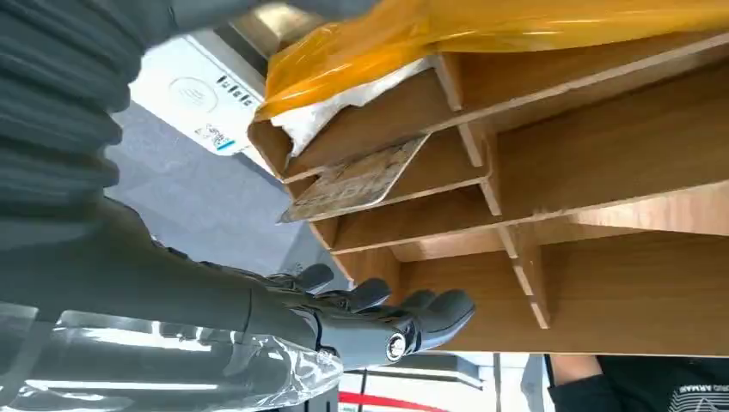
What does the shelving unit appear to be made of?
Wood or a wood-like board
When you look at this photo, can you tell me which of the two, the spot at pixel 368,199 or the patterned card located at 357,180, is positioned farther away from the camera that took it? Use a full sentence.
Of the spot at pixel 368,199 and the patterned card located at 357,180, the one with the larger depth is the patterned card located at 357,180.
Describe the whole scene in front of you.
A dark grey robotic hand, partly wrapped in clear plastic, reaches beside a brown unit with several open compartments. A thin patterned piece sticks out of one compartment, and shiny orange-yellow plastic lies along one side of the unit. A white box-like object stands on a grey floor in the background, and part of a person's arm is visible at the edge.
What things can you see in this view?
A grey robotic hand, a brown compartmented shelf, a thin patterned card, orange-yellow plastic, a white box-like object, a grey floor and part of a person.
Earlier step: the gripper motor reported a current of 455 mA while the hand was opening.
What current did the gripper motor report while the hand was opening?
455 mA
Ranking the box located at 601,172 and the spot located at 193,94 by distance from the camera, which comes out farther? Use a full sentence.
From the camera's viewpoint, the farther of the box located at 601,172 and the spot located at 193,94 is the spot located at 193,94.
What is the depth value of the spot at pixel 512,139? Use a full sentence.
The camera depth at the spot at pixel 512,139 is 0.180 metres.
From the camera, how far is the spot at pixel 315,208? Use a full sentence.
The spot at pixel 315,208 has a depth from the camera of 0.141 metres.
